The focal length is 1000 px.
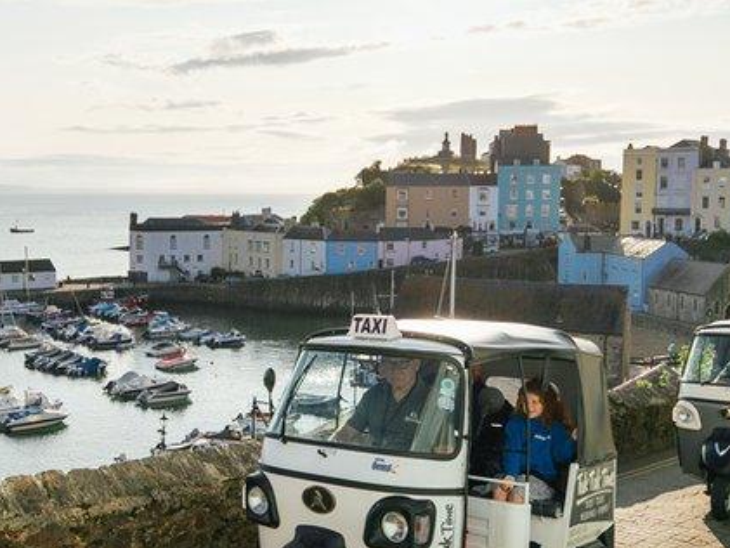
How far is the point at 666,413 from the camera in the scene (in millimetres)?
16718

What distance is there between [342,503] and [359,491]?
6.1 inches

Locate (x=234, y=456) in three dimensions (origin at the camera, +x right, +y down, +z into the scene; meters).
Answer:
(-1.27, 1.77, 9.56)

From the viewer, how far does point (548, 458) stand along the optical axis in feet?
26.4

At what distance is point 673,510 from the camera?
42.0 ft

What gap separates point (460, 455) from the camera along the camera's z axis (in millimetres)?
6872

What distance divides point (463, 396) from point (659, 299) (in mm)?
72032

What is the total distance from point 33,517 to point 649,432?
36.5 feet

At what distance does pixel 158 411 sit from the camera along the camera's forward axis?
5632 cm

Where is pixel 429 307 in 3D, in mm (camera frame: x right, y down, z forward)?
(4392, 2406, 71483)

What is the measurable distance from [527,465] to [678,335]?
6568cm

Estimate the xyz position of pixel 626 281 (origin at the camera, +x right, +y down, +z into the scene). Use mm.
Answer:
(19856, 618, 79181)

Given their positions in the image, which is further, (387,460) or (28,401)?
(28,401)

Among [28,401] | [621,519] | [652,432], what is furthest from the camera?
[28,401]

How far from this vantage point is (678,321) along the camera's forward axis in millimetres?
73290

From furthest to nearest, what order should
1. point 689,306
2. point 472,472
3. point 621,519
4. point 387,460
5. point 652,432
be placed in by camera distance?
point 689,306
point 652,432
point 621,519
point 472,472
point 387,460

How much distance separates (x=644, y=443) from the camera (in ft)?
53.1

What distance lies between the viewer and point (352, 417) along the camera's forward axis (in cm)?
715

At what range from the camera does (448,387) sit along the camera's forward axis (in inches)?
279

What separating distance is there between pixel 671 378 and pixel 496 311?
45841mm

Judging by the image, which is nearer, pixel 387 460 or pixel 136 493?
pixel 387 460

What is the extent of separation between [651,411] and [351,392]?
10233 mm

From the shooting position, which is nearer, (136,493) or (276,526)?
(276,526)
